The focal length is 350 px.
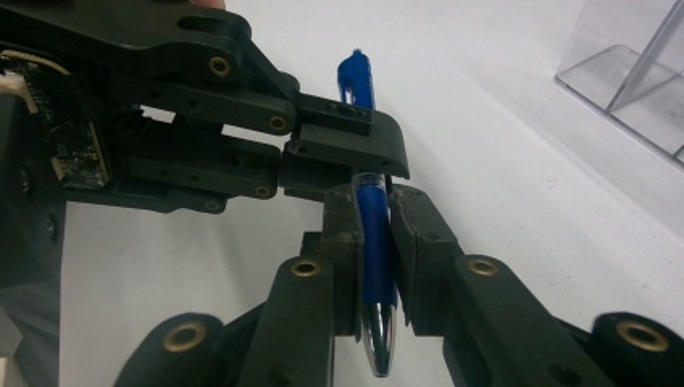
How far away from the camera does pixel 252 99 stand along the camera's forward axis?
0.100 m

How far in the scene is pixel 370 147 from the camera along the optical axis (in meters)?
0.116

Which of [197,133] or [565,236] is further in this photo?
[565,236]

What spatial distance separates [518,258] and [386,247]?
116mm

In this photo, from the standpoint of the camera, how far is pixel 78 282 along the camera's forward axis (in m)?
0.204

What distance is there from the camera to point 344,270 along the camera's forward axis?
73 mm

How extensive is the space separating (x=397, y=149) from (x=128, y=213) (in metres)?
0.192

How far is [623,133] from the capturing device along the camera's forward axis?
202 mm

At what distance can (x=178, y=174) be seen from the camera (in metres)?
0.122

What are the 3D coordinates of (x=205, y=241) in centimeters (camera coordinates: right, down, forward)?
(-8.0, 2.8, 20.6)

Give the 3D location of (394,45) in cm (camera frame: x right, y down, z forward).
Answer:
(4.2, -11.7, 27.8)

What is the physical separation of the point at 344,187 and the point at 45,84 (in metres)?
0.081

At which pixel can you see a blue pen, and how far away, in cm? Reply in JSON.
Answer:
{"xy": [373, 221], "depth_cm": 9.0}

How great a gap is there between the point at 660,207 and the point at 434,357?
5.43 inches

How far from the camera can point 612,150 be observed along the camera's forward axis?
0.645 feet

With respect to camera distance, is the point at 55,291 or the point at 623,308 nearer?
the point at 623,308

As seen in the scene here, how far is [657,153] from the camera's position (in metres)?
0.191

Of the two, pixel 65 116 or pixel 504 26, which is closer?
pixel 65 116
